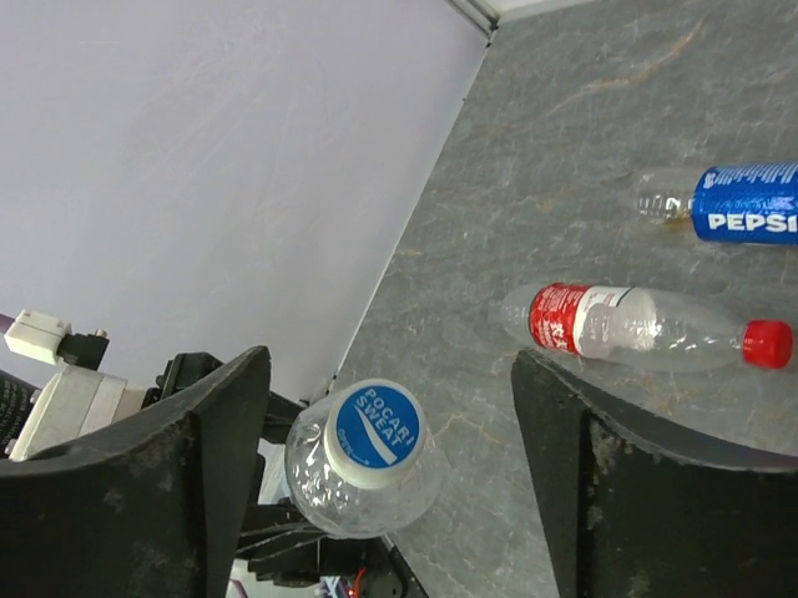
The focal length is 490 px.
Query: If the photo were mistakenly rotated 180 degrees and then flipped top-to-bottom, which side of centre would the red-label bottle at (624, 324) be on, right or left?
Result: Left.
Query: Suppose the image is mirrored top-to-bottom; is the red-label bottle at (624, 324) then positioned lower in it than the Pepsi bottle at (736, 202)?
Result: No.
